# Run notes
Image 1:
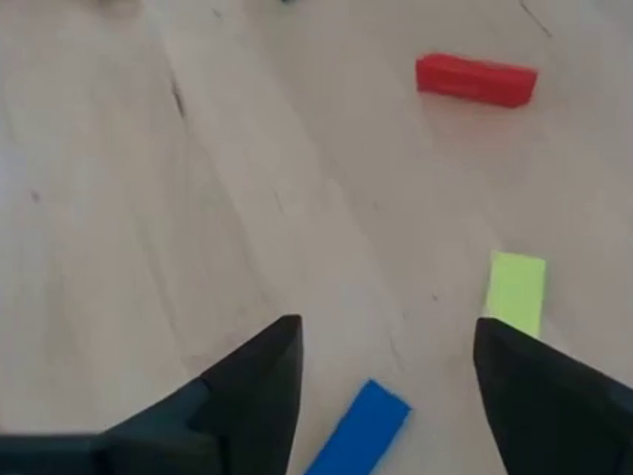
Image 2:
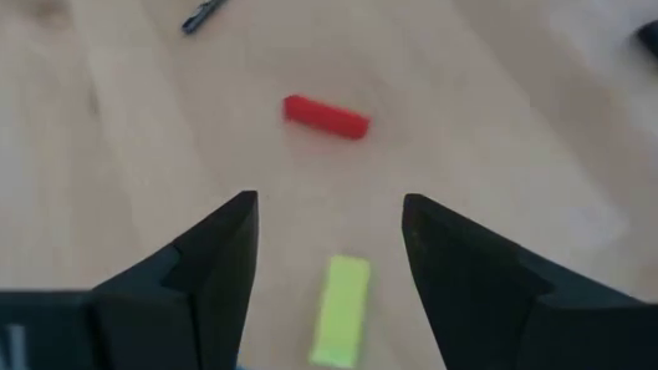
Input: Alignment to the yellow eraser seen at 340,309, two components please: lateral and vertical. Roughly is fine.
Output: right 0.01 m and down 0.08 m
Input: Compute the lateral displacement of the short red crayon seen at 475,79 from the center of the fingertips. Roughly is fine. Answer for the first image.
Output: right 0.05 m
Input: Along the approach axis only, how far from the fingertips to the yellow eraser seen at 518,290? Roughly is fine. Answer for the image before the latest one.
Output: 0.07 m
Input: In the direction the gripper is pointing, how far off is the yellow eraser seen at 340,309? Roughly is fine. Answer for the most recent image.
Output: 0.06 m
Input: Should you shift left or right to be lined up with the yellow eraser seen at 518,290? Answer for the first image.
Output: right
